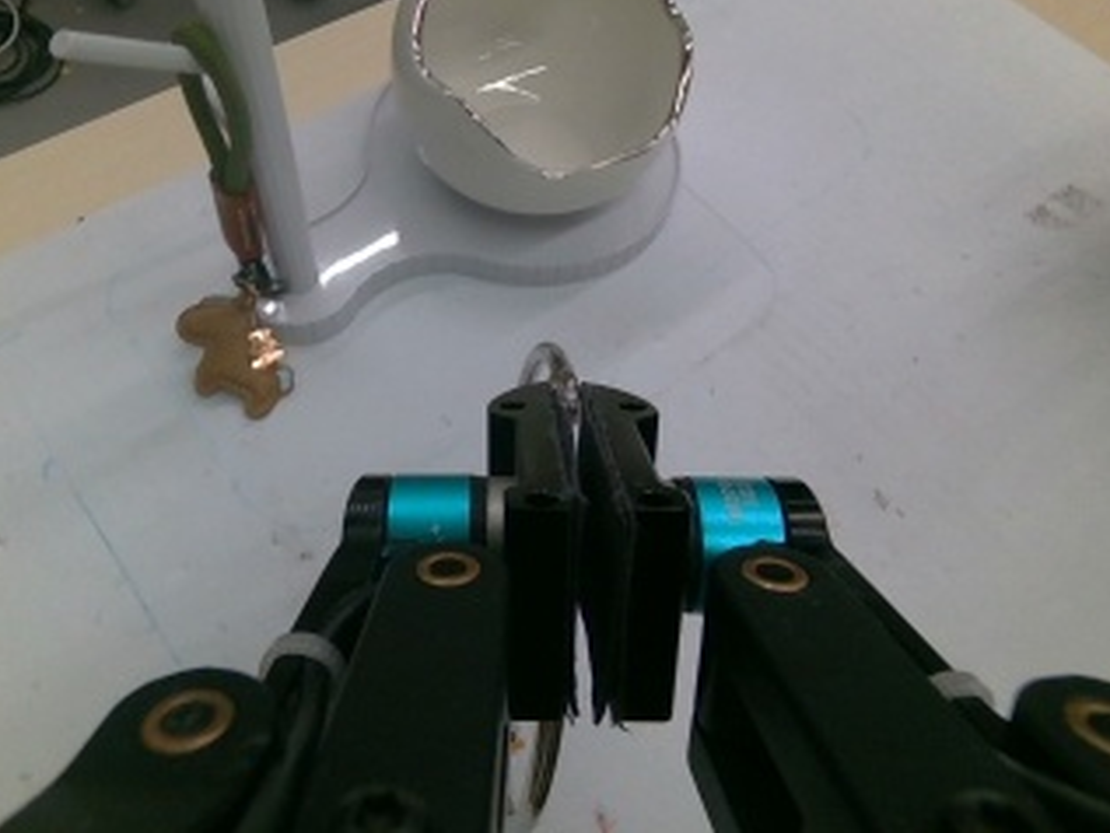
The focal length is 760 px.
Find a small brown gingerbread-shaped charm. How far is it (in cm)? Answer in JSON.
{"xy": [243, 369], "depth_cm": 33.4}
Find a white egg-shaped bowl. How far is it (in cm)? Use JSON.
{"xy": [537, 75], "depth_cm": 38.5}
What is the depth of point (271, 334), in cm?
34.5
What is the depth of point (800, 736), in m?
0.06
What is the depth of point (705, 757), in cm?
7.6
